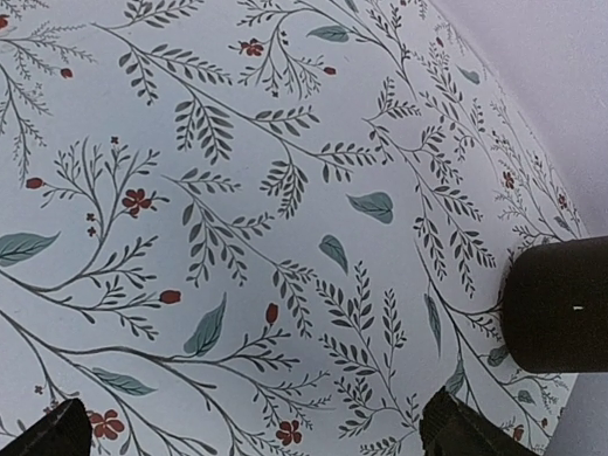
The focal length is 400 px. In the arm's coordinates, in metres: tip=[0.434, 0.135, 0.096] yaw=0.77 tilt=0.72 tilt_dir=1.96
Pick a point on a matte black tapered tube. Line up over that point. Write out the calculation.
Matte black tapered tube: at (562, 303)
Where the gripper would land: (198, 371)
Error right in the image ≈ 0.210 m
Error up in the image ≈ 0.017 m
Image right, in the arm's axes = (cos(yaw), sin(yaw)) = (cos(0.77), sin(0.77)) = (0.718, 0.696)
Image up, in the arm's axes = (-sin(yaw), cos(yaw)) = (-0.696, 0.718)
Move = error right × image right + error up × image up = 0.210 × (0.718, 0.696) + 0.017 × (-0.696, 0.718) = (0.139, 0.158) m
New position = tip + move = (0.434, 0.135) + (0.139, 0.158) = (0.573, 0.293) m
Distance to move = √(0.139² + 0.158²) = 0.210 m
Lined up before moving (within 0.02 m)? 0.210 ≥ 0.02, so no
